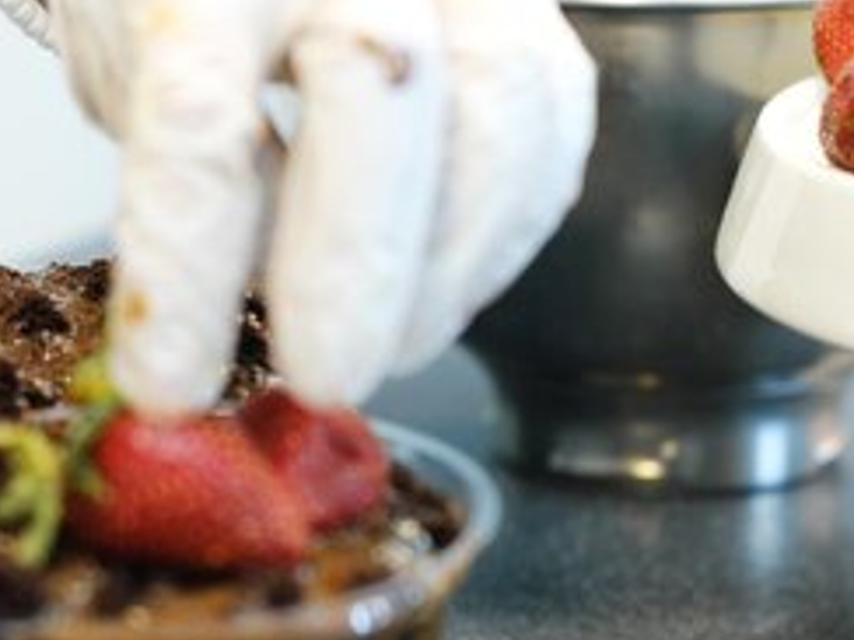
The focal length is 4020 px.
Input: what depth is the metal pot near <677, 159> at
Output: 84.0 centimeters.
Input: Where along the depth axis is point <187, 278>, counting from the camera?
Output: 61.9 centimeters.
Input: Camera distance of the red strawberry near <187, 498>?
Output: 59.8 centimeters.
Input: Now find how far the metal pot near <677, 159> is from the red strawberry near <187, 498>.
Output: 27.0 centimeters.
